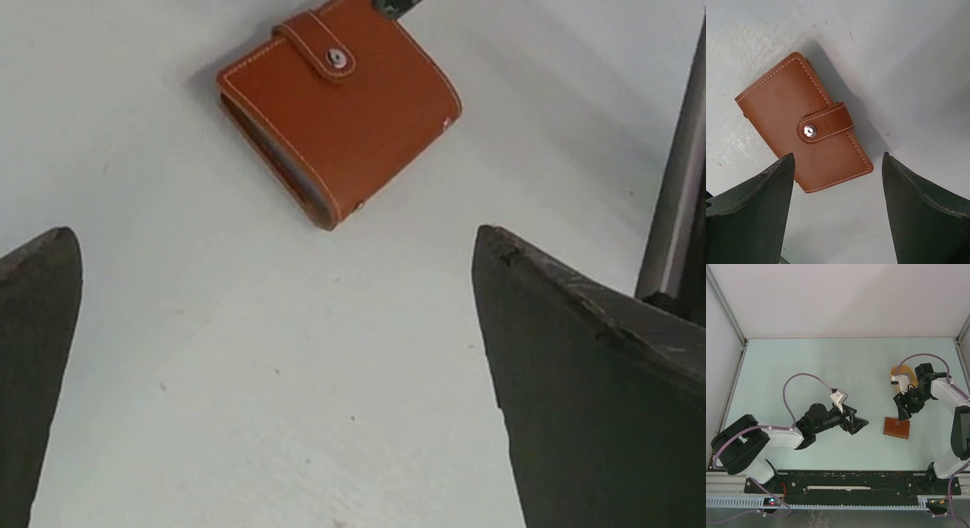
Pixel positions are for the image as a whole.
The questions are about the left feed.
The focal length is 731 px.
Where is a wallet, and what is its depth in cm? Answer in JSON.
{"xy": [341, 103], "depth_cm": 30.9}
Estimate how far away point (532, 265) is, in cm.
11.8
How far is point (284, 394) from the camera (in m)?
0.26
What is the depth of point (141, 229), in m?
0.26
